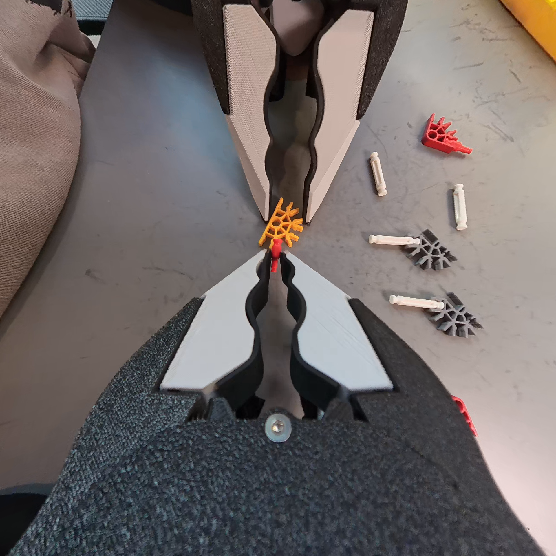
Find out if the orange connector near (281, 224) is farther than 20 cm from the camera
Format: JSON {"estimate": false}
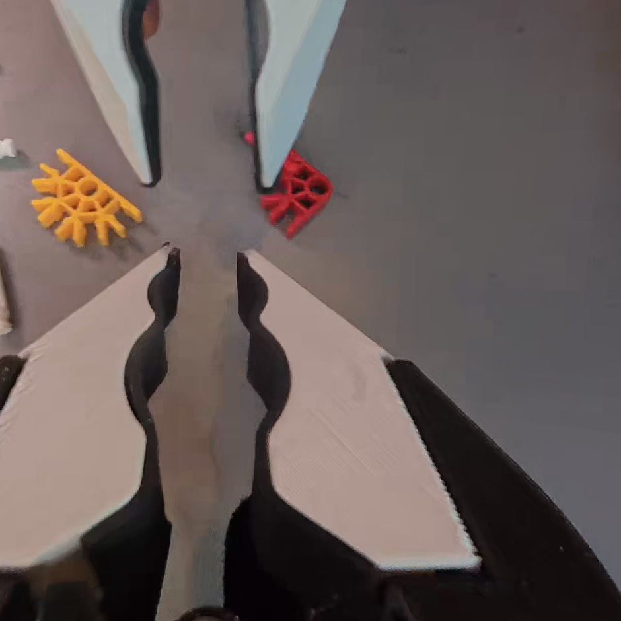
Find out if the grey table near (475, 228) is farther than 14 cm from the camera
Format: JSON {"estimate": true}
